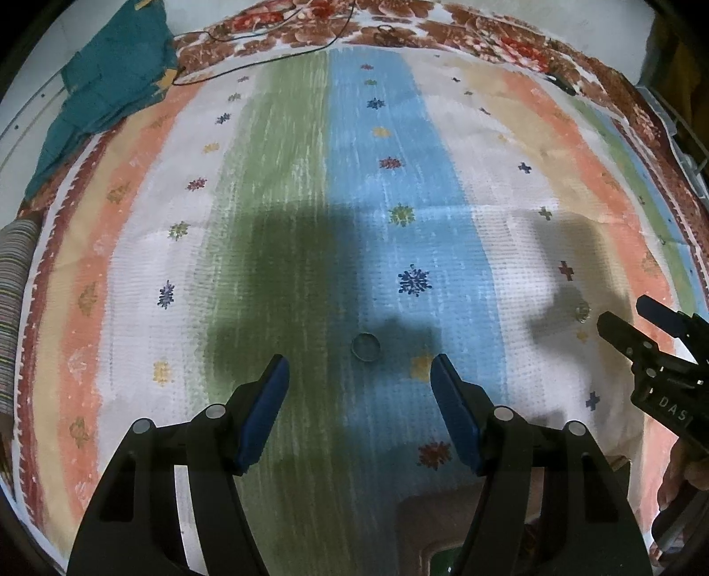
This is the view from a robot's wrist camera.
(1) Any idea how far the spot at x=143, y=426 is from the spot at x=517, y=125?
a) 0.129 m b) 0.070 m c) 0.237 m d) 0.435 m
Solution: d
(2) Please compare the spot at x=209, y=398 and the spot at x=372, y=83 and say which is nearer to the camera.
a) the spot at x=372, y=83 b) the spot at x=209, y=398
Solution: b
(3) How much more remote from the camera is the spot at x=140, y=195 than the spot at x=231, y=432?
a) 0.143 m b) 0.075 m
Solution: a
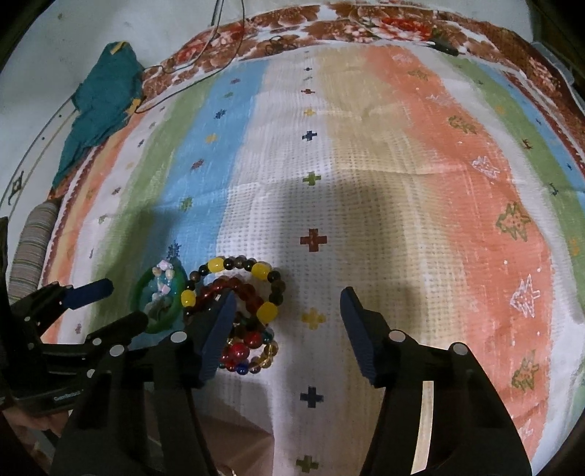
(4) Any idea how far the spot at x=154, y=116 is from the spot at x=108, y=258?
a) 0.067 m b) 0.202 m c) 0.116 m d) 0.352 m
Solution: d
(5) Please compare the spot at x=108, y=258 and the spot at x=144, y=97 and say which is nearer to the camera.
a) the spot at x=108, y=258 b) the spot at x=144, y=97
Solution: a
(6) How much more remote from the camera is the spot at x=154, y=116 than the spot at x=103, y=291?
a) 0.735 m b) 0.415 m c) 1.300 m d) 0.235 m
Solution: d
